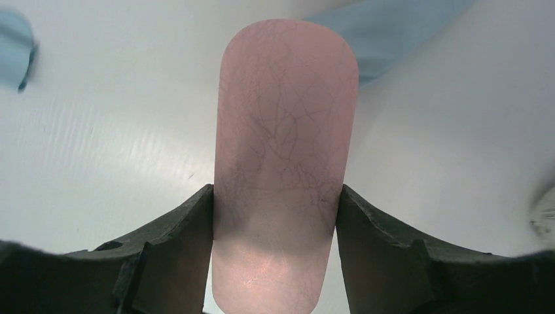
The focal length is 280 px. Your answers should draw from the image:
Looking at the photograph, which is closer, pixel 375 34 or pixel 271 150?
pixel 271 150

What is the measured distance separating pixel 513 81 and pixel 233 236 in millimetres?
217

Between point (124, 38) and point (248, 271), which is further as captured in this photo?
point (124, 38)

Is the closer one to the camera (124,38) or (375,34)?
(375,34)

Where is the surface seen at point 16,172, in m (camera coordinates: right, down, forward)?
(-0.218, 0.012, 0.230)

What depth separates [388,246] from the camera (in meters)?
0.08

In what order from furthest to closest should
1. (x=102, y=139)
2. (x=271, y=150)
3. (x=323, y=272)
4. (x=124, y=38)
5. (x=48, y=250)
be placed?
1. (x=48, y=250)
2. (x=102, y=139)
3. (x=124, y=38)
4. (x=323, y=272)
5. (x=271, y=150)

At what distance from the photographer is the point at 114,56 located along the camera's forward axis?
7.84 inches

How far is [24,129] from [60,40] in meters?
0.08

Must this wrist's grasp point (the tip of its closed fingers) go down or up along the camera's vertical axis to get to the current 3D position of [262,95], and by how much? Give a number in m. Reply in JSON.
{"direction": "up", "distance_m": 0.042}

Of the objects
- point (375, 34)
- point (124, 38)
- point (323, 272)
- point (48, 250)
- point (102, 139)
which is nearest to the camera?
point (323, 272)

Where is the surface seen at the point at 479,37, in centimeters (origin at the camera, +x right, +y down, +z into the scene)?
(13.5, -8.1, 18.8)

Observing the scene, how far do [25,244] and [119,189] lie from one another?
0.366 feet

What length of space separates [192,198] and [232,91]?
0.05m

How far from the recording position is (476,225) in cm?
23.2

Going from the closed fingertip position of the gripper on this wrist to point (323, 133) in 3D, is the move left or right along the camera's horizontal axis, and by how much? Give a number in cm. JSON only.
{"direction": "right", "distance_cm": 2.0}

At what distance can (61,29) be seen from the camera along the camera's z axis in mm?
194

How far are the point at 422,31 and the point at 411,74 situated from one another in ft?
0.10

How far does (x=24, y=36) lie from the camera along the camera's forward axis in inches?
7.72

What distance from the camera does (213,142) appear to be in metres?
0.22

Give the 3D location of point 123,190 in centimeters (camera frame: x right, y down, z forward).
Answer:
(-13.0, 2.8, 23.2)

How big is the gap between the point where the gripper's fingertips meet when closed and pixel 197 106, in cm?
10.0

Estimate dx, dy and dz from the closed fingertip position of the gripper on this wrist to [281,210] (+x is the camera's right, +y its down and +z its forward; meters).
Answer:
(0.003, 0.006, -0.026)

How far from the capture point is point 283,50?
0.363 feet

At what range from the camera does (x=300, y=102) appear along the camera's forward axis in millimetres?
114

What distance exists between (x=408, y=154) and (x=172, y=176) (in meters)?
0.19

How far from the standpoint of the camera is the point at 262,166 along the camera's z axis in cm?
11.9
